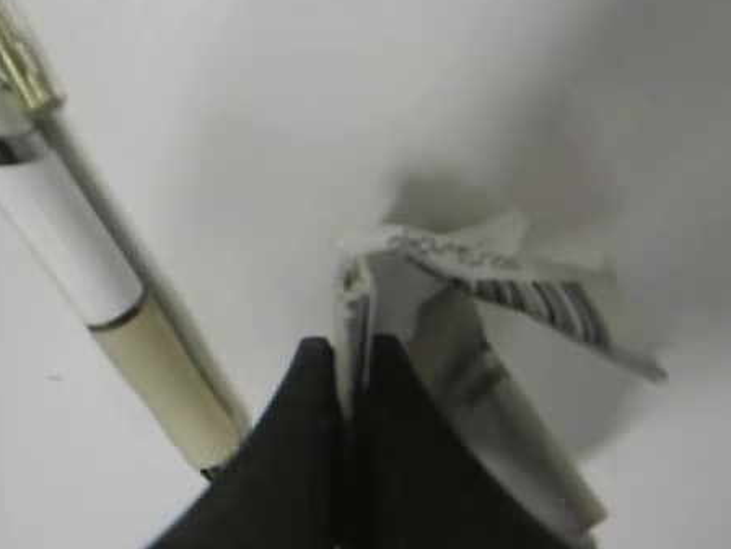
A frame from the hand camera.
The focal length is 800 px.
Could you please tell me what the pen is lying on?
A plain, pale surface

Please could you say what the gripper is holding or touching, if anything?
The gripper appears to be pinching a crumpled, pale piece of printed paper or wrapper between its dark fingers.

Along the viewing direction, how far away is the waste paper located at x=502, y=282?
12.3 cm

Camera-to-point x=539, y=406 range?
14.7 cm

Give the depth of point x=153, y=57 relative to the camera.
11.1 cm

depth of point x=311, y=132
11.5 cm

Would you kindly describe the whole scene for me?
The photo looks down at a plain, pale surface. A pen with white and beige sections and gold-coloured metal lies on the left, and dark gripper fingers reach in from the bottom. Near the middle and right is a crumpled, pale piece of material with printed writing and dark stripes, casting soft shadows.

